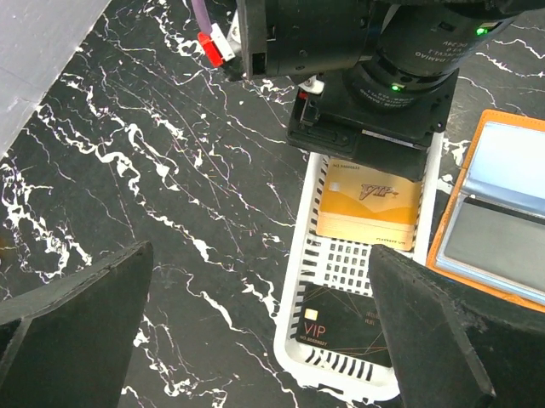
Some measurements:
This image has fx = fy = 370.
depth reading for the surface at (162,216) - 423 millimeters
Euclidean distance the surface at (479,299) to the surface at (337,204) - 259 millimeters
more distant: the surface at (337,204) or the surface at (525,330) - The surface at (337,204)
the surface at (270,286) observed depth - 366 millimeters
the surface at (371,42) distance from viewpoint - 151 millimeters
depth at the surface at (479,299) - 87 millimeters
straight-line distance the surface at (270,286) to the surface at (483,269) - 188 millimeters
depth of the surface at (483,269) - 301 millimeters
